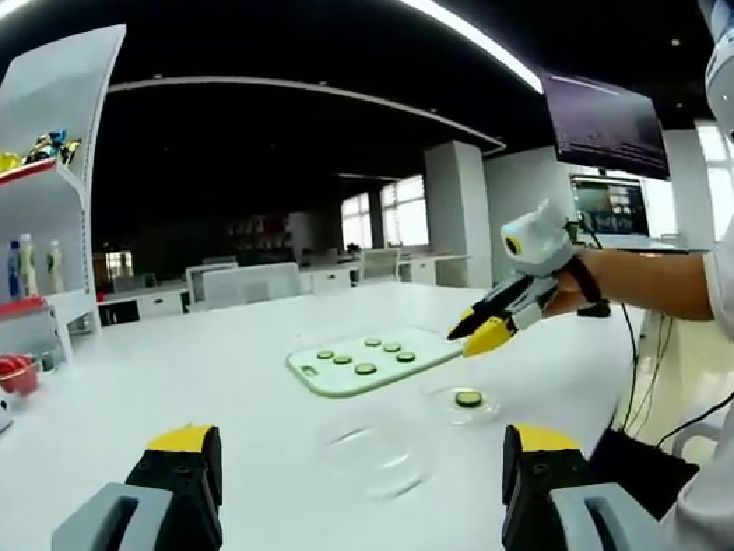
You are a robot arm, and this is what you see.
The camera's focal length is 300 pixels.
**Question:** How far into the scene is the board @ x=372, y=360, counting from the camera (cm)? Number only.
**Answer:** 46.3

**Question:** depth from camera for the lid @ x=372, y=451
Report lengths in cm. Number only.
**Answer:** 24.0

**Question:** Quick one: the spot at pixel x=509, y=323 nearer the lens than the spot at pixel x=109, y=315?
**Answer:** Yes

